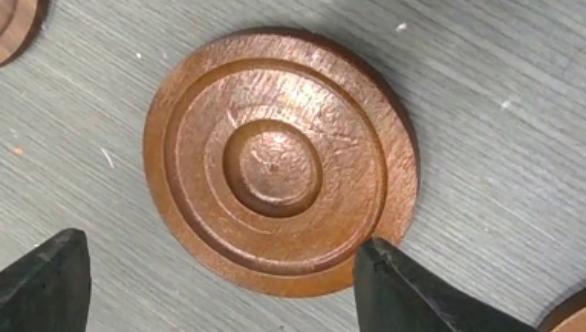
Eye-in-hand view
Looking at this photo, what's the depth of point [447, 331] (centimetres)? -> The camera is 9.1 cm from point [447, 331].
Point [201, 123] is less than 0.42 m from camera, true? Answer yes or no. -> yes
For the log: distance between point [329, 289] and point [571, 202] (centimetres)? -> About 9.4 cm apart.
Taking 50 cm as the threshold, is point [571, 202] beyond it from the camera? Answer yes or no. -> no
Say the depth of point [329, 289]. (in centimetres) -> I'd estimate 26.7 cm.
